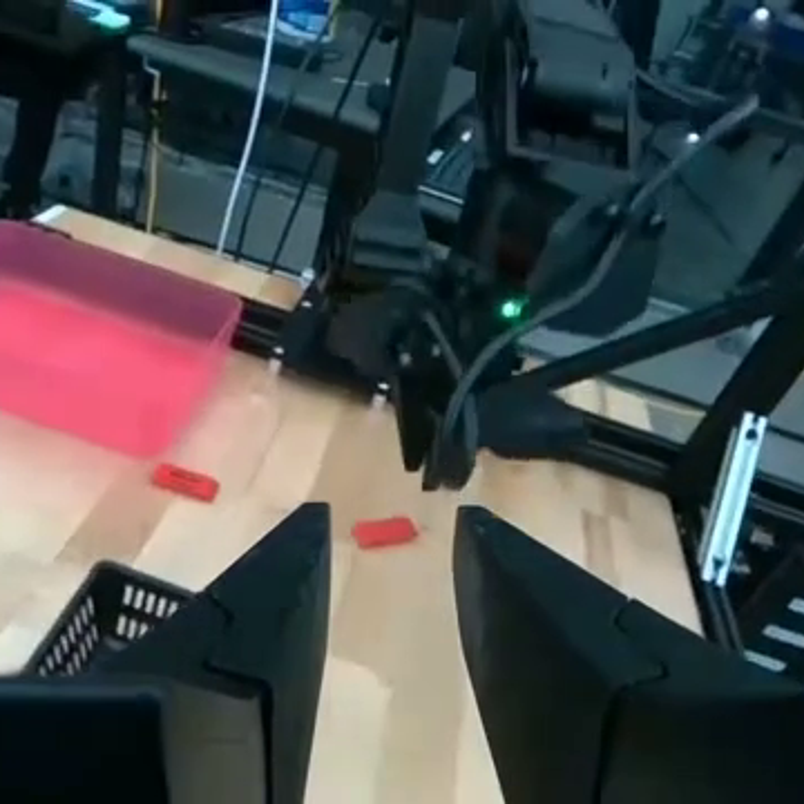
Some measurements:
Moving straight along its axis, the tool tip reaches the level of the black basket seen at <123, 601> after 26.8 cm.
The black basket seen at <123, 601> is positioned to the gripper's left.
